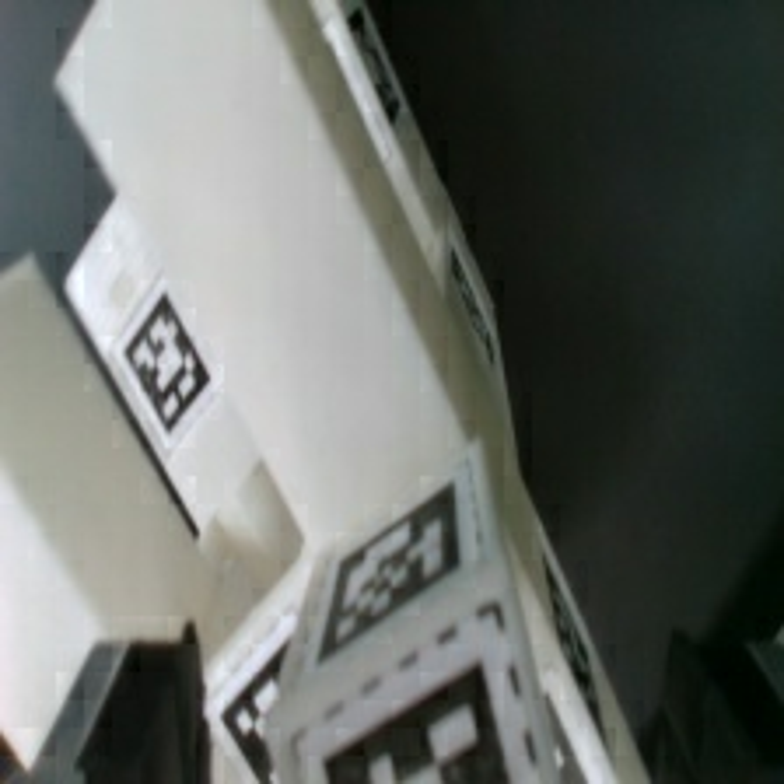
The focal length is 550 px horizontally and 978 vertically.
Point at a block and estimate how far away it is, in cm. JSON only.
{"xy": [411, 659], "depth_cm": 6.1}
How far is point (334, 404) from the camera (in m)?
0.09
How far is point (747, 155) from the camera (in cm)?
17.7
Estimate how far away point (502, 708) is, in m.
0.06
